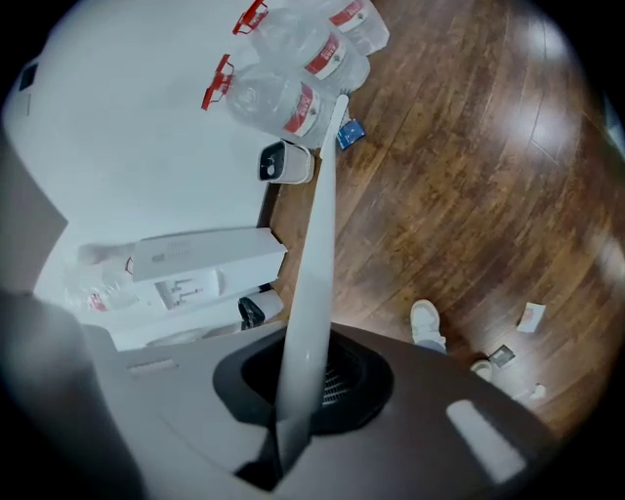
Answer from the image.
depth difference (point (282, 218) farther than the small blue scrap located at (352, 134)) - 43.3 centimeters
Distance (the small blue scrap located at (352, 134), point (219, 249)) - 84.8 centimeters
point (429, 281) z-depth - 41.8 centimeters
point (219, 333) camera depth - 119.7 centimeters
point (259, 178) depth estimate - 71.1 centimeters
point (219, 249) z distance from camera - 72.2 centimeters
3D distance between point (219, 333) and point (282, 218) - 129.1 centimeters
